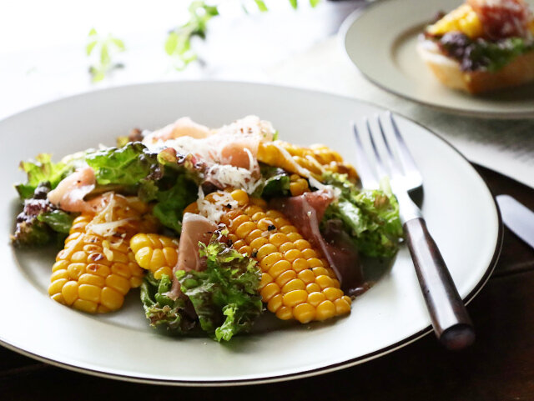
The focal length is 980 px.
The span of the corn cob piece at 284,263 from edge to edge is 3.2 cm.
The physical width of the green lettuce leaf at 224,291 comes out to 4.9 cm.
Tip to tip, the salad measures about 20.8 cm.
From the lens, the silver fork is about 49.5 cm away.
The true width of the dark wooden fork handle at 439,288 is 1.4 cm.
